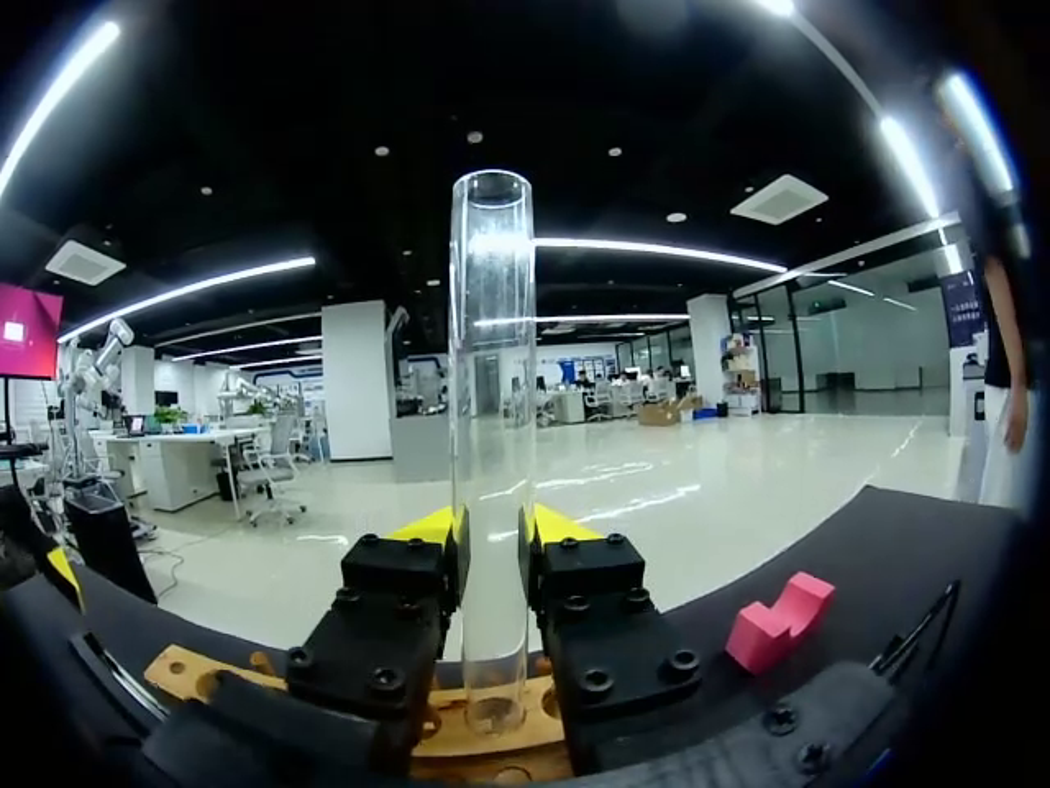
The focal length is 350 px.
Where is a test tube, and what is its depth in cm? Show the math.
Location: (489, 266)
Edges: (453, 453), (534, 453)
Size in pixels = 534 - 453 = 81 px
Actual size: about 2.1 cm
Distance from the camera = focal length * actual size / size in pixels = 350 * 2.1 / 81 = 9.1 cm
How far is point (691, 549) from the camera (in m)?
1.620
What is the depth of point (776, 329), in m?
4.630
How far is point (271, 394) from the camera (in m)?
3.745
